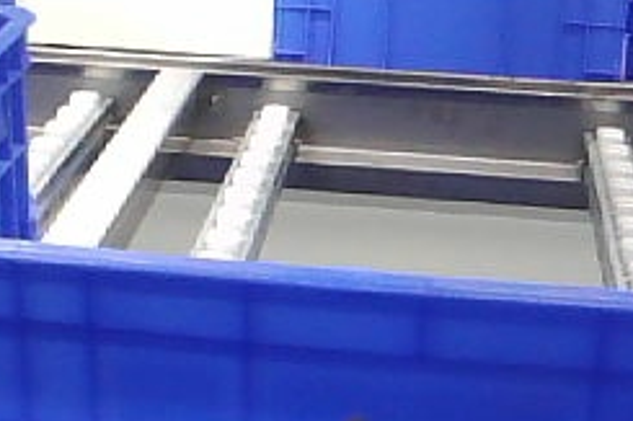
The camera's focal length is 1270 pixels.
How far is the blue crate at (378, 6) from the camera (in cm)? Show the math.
Real span ≈ 41.9 cm
Edge pixels: (275, 0), (626, 19)
Span in the image = sqrt((626 - 275)^2 + (19 - 0)^2) = 352 px
Distance = focal length * real span / span in the image = 1270 * 41.9 / 352 = 151.2 cm
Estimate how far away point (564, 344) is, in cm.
49.3
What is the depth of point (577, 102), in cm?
115.7
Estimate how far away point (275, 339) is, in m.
0.506
